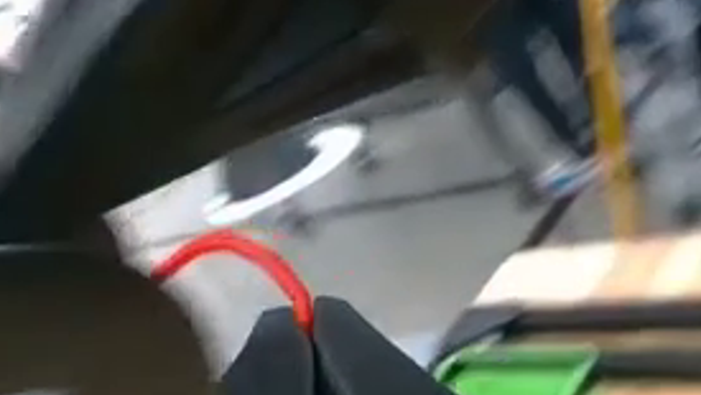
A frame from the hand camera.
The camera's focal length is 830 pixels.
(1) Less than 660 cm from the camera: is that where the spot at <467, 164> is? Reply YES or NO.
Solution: YES
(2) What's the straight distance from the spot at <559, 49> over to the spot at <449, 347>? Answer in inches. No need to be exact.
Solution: The distance is about 76 in.
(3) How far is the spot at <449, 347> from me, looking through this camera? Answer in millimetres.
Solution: About 652 mm from the camera.
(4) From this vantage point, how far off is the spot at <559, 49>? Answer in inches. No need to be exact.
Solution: Somewhere near 96 in.
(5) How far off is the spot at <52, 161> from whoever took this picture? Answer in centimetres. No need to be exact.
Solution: Maybe 11 cm.
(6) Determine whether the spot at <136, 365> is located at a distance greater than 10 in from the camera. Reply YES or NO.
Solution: NO
